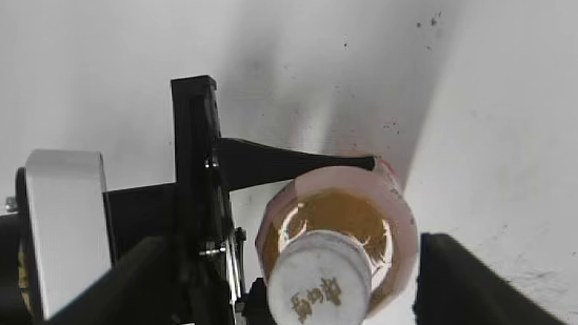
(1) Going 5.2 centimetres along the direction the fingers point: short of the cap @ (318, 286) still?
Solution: no
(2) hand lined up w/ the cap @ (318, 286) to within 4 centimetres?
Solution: yes
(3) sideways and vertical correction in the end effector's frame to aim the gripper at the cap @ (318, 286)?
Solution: 0.7 centimetres to the right; 2.0 centimetres down
